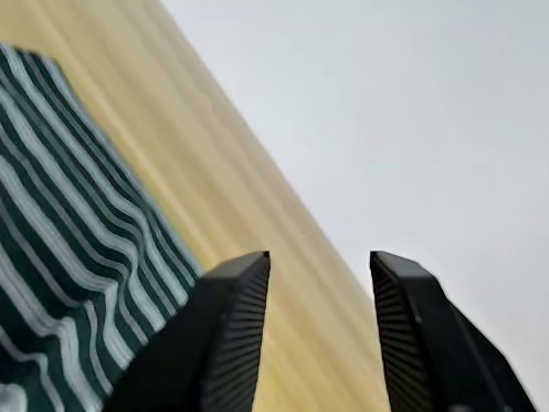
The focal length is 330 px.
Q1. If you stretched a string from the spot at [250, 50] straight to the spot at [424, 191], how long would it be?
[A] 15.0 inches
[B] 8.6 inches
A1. [A]

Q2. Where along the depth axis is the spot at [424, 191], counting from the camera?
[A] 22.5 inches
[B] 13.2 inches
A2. [A]

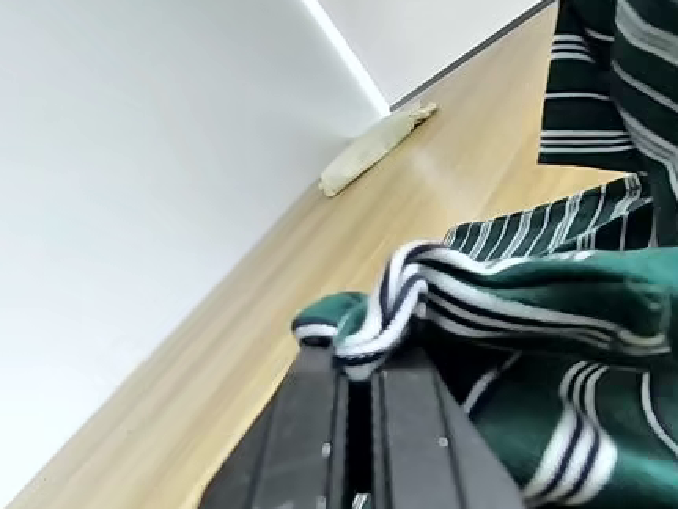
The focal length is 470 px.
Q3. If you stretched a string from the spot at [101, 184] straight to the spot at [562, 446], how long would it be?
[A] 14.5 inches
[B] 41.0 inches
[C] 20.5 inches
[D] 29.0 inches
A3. [D]

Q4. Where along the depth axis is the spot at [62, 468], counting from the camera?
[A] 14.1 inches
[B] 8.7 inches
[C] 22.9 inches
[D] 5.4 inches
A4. [C]

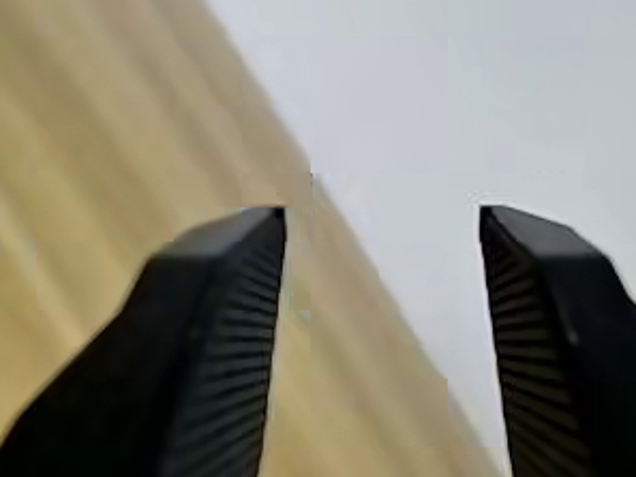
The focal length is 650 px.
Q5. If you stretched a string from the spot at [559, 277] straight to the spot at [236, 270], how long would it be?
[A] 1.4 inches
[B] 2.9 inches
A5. [A]

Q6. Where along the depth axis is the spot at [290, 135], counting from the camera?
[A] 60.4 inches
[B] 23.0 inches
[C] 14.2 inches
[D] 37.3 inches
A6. [B]

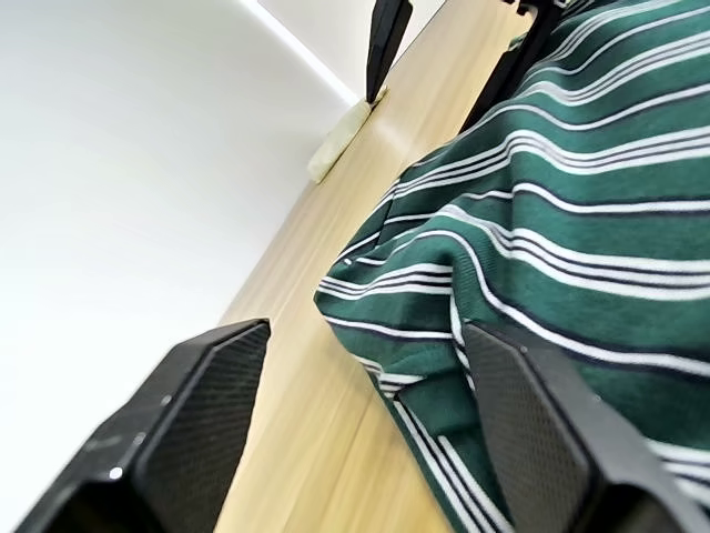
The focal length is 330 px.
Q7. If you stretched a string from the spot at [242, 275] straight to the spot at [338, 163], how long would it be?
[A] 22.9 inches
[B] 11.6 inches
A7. [B]

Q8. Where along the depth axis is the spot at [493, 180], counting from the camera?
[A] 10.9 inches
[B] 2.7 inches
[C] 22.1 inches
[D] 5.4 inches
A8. [D]

